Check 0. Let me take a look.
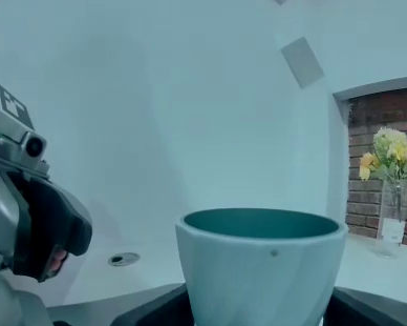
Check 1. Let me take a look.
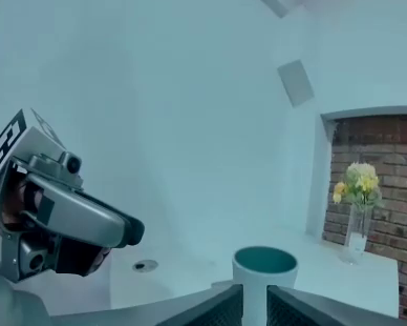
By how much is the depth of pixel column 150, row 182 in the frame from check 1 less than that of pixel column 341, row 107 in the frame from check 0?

98 mm

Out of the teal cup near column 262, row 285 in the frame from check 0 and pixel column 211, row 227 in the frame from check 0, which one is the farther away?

Pixel column 211, row 227 in the frame from check 0

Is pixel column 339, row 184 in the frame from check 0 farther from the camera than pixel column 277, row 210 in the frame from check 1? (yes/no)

No

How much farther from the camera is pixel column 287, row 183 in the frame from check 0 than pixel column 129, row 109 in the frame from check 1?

126 mm

